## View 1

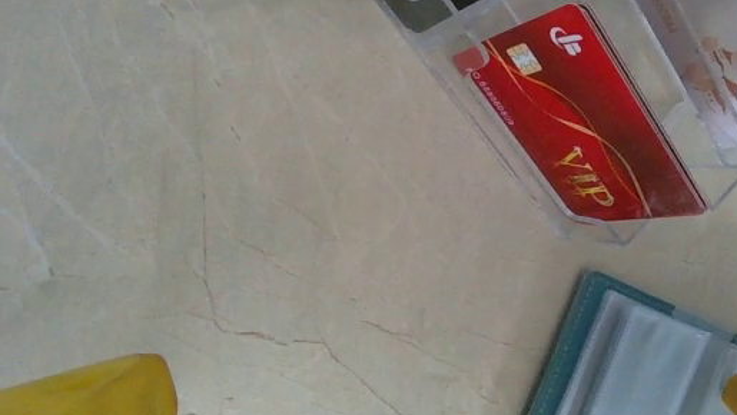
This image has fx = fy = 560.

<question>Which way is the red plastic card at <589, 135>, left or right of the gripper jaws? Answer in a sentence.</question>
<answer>To center on the red plastic card at <589, 135>, the arm must translate right.</answer>
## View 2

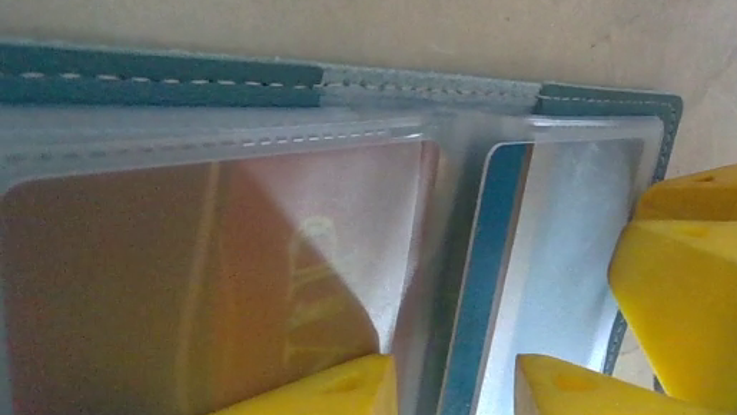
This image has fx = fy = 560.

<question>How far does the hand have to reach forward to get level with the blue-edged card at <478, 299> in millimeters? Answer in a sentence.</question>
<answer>Looking down the gripper's axis, the fingertips are behind the blue-edged card at <478, 299> by 17 millimeters.</answer>
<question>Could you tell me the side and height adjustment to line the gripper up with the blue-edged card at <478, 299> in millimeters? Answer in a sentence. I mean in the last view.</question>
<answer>Aiming the tool tip at the blue-edged card at <478, 299> without moving forward requires 5 millimeters to the right and 4 millimeters up.</answer>
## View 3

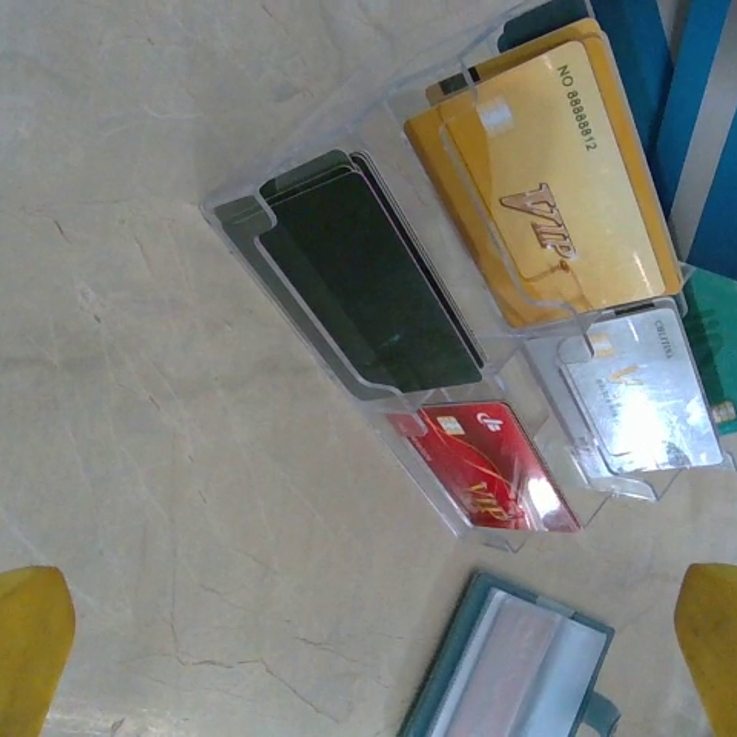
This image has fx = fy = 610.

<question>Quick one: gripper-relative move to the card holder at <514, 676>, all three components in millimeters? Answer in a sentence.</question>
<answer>The hand-frame displacement from the fingertips to the card holder at <514, 676> is 80 millimeters to the right, 220 millimeters down and 152 millimeters forward.</answer>
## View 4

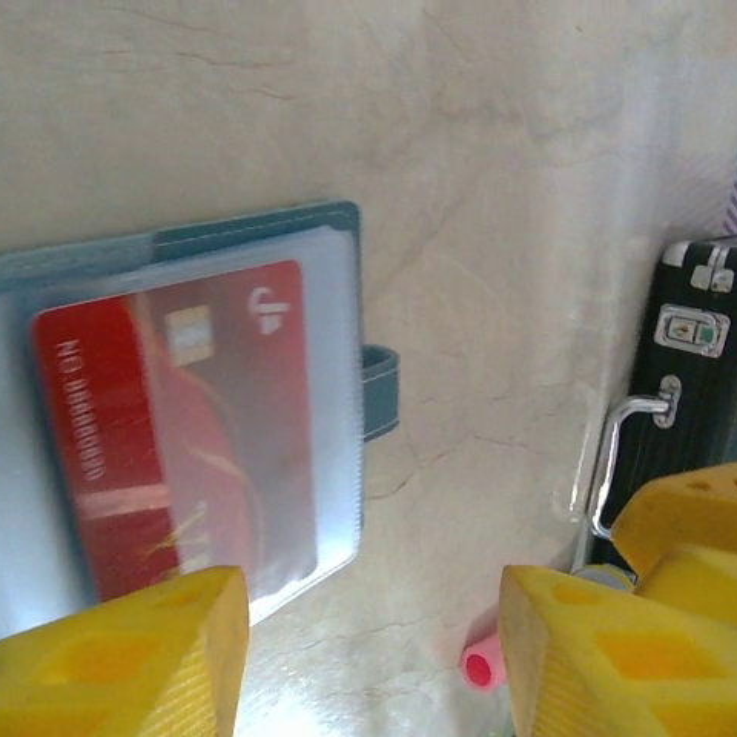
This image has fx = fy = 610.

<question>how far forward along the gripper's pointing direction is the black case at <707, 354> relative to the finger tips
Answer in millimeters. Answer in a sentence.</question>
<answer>The gripper's remaining advance to be level with the black case at <707, 354> is 268 millimeters.</answer>
